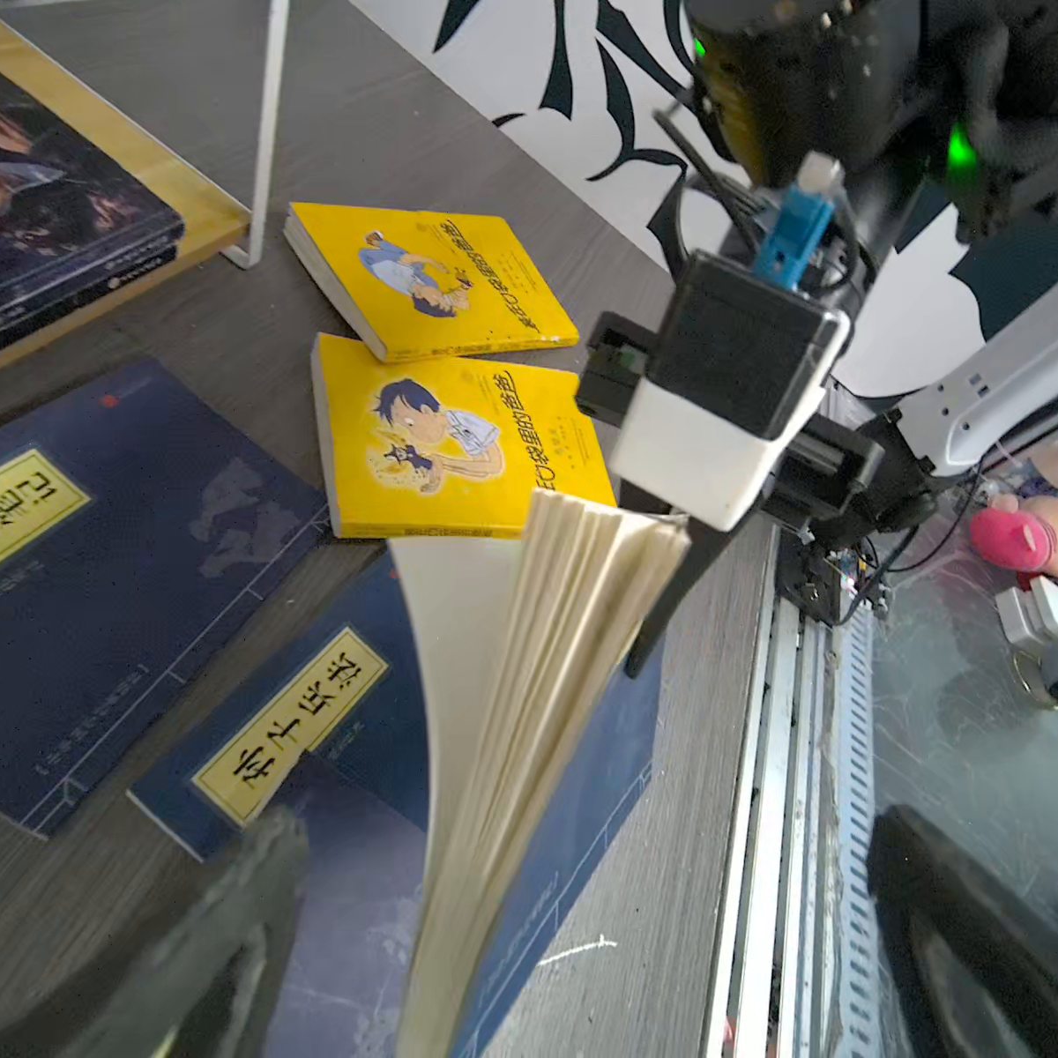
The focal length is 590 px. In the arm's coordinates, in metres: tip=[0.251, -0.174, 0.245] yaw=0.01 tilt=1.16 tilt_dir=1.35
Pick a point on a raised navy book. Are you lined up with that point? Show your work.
Raised navy book: pixel (542, 686)
Where the gripper would land, going straight down: (512, 872)
Offset right in the picture ≈ -0.004 m
Offset up in the picture ≈ 0.027 m
Picture right, in the arm's axes = (cos(yaw), sin(yaw)) = (cos(0.01), sin(0.01)) = (1.000, 0.010)
Picture up, in the arm's axes = (-sin(yaw), cos(yaw)) = (-0.010, 1.000)
Move = offset right × picture right + offset up × picture up = -0.004 × (1.000, 0.010) + 0.027 × (-0.010, 1.000) = (-0.004, 0.027) m
Target = tip + move = (0.251, -0.174) + (-0.004, 0.027) = (0.247, -0.147) m
Distance to move = √((-0.004)² + 0.027²) = 0.027 m
Lined up (within 0.02 m)? 0.027 ≥ 0.02, so no
